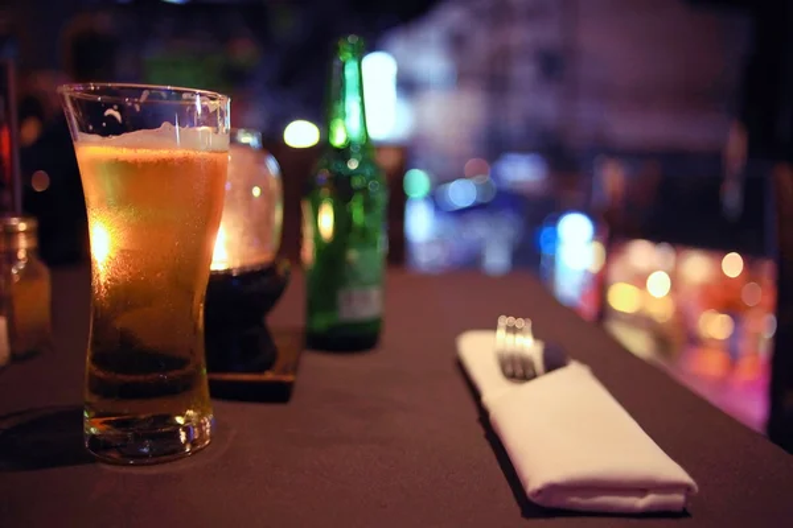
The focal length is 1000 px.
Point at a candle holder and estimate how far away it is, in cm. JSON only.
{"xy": [249, 283], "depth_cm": 56.5}
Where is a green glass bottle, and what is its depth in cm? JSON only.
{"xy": [344, 221], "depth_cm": 65.8}
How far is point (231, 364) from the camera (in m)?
0.570
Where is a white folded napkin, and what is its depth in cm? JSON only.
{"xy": [574, 438], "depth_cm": 46.6}
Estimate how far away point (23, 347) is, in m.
0.619
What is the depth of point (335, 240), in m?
0.652
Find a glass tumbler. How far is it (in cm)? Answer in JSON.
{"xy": [148, 260], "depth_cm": 47.8}
